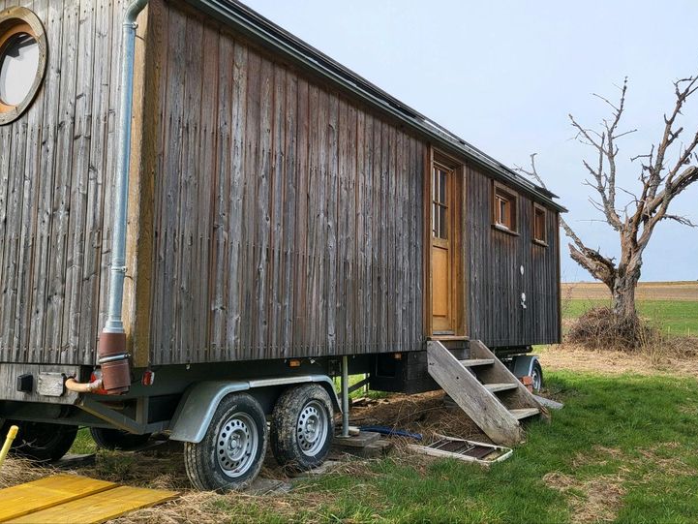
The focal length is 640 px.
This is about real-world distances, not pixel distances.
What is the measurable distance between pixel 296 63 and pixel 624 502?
4499 millimetres

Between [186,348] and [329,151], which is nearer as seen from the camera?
[186,348]

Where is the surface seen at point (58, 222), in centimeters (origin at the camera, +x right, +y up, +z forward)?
(-202, 28, 458)

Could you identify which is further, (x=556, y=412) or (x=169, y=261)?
(x=556, y=412)

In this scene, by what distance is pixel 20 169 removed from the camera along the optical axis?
4.93 metres

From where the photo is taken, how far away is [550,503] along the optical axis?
4.66 metres

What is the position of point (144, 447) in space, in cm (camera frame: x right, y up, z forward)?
(-195, -178, 623)

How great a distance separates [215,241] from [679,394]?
8648 mm

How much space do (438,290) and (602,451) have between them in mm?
2862

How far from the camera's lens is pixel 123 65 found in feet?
14.0

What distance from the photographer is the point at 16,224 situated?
15.9ft

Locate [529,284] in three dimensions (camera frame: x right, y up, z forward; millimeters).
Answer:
(3084, -381, 10727)

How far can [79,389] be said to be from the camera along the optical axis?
159 inches

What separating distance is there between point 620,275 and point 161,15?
17822 mm

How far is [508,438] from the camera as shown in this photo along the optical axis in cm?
637

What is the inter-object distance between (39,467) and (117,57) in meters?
3.37

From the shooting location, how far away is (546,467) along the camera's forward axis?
561cm

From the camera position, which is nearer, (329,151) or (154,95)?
(154,95)

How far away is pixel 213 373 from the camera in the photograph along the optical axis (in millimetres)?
5087

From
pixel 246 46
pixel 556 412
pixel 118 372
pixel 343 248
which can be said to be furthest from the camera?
pixel 556 412

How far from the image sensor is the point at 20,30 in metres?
5.19

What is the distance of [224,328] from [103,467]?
1860mm

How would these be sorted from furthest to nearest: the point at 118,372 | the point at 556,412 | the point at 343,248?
the point at 556,412 → the point at 343,248 → the point at 118,372
